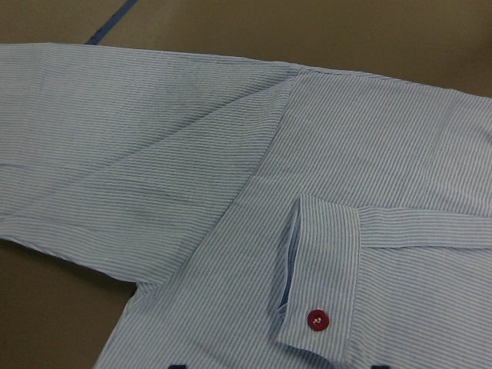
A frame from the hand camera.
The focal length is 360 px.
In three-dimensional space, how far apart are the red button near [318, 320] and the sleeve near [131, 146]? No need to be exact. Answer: 8 in.
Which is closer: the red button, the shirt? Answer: The red button.
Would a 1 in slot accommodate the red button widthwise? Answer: Yep.
